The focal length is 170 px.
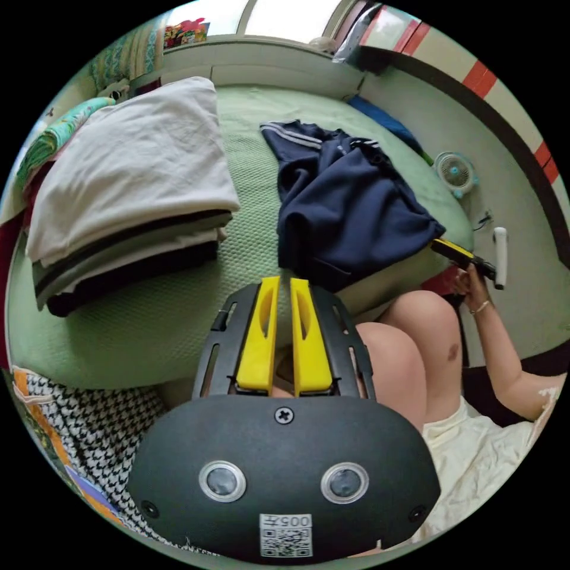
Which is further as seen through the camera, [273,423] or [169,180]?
[169,180]

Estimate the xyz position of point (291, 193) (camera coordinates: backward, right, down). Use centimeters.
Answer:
(-24.6, 0.4, -15.5)

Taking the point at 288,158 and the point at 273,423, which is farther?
the point at 288,158

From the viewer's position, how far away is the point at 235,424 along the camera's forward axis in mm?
42

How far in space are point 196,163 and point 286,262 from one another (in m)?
0.168

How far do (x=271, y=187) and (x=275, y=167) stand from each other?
0.065 m

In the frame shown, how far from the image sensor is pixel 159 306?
0.569 feet

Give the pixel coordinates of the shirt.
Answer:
[351,208]

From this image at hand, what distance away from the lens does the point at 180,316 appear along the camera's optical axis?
0.594ft

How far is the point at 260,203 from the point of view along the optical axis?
24.6cm

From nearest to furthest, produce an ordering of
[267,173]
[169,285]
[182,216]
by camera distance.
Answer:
[182,216]
[169,285]
[267,173]

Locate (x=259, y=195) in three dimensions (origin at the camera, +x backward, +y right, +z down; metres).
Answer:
(-0.251, -0.049, -0.157)

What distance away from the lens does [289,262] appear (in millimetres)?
219

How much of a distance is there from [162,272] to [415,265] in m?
0.457

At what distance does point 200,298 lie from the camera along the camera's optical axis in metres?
0.192

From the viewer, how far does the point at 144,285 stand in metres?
0.169

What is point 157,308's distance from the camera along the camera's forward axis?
0.565 feet

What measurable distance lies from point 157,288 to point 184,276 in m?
0.042
